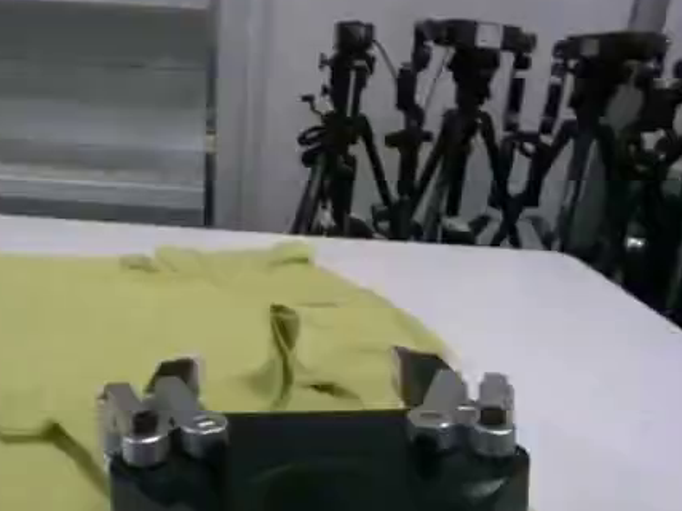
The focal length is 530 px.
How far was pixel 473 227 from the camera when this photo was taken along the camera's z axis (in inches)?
50.94

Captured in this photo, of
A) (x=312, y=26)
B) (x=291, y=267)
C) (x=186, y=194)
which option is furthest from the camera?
(x=312, y=26)

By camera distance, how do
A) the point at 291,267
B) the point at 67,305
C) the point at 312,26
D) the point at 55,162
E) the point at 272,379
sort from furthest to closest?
the point at 312,26
the point at 55,162
the point at 291,267
the point at 67,305
the point at 272,379

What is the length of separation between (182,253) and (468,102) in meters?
0.856

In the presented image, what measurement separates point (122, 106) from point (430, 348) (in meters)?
1.195

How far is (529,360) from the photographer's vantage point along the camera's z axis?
0.383m

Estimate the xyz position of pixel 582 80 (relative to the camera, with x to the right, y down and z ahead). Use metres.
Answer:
(0.513, -0.375, 1.184)

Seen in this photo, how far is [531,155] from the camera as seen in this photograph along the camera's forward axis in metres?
1.341

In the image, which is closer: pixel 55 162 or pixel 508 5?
pixel 55 162

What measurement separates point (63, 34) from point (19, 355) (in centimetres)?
120.9

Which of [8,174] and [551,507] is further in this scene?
[8,174]

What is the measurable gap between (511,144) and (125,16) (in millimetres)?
970

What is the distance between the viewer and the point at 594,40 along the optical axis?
1130 millimetres

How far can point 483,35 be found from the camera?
3.642ft

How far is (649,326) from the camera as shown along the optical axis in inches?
18.21

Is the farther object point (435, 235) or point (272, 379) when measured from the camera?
point (435, 235)

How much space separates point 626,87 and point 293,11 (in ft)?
2.753

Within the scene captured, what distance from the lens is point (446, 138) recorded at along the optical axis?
1.158 m

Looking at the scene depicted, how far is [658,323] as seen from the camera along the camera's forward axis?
1.536ft

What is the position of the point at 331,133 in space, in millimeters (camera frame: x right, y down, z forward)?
(-22, -248, 1080)

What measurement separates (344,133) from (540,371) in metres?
0.729

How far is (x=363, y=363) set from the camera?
341 millimetres

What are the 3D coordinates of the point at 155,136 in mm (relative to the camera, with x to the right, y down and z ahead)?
(-480, -307, 1323)
